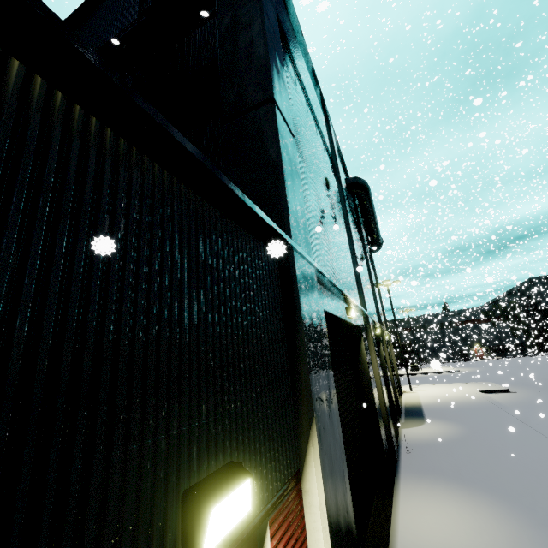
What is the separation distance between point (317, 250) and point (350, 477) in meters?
4.73

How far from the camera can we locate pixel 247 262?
2.74 metres

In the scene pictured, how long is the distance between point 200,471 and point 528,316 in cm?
8978

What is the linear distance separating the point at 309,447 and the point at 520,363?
174ft

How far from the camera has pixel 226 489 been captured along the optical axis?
1567 mm

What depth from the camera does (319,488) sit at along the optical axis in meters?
2.72

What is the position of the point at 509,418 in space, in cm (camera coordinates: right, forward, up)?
(1101, 1284, -676)

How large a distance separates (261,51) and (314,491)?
6.23m

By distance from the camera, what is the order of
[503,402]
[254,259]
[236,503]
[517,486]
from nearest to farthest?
1. [236,503]
2. [254,259]
3. [517,486]
4. [503,402]

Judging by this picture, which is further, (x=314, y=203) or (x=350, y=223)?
(x=350, y=223)

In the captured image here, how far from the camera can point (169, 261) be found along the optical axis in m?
1.75

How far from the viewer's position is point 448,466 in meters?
8.38

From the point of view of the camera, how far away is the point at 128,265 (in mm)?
1469

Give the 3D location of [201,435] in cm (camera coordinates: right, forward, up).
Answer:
(-45, 169, -99)

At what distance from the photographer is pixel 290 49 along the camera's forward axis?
835 cm

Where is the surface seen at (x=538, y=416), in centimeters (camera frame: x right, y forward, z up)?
(1312, 1361, -708)

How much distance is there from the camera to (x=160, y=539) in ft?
4.28

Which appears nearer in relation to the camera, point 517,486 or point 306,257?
point 306,257

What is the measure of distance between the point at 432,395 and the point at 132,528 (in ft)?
81.6

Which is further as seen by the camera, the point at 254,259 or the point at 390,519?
the point at 390,519

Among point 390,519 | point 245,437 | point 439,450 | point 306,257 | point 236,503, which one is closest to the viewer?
point 236,503

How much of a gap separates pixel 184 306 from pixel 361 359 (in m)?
8.67

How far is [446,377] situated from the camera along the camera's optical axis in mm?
34219
